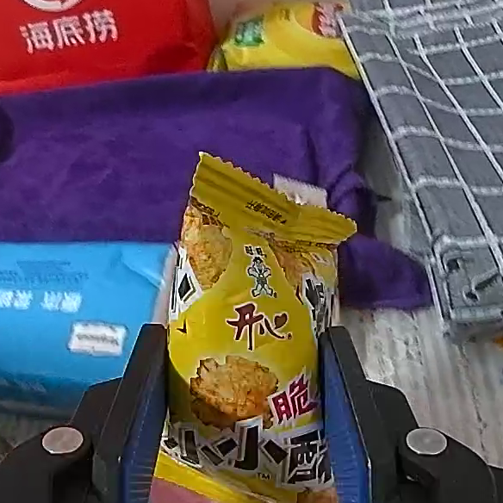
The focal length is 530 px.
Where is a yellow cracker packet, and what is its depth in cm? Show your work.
Pixel: (255, 286)
Edge pixels: (168, 342), (317, 355)
Size in the image = √((317 - 168)² + (355 - 342)²) = 150 px
True size ≈ 2.9 cm
Depth = focal length × true size / size in the image = 530 × 2.9 / 150 = 10.2 cm
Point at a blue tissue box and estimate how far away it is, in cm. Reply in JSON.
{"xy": [15, 328], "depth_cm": 23.6}
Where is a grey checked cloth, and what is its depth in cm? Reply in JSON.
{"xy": [460, 68], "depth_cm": 40.2}
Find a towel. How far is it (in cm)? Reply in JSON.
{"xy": [83, 161], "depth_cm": 42.5}
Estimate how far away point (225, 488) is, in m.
0.11
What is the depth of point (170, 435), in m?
0.11
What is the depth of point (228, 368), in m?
0.10
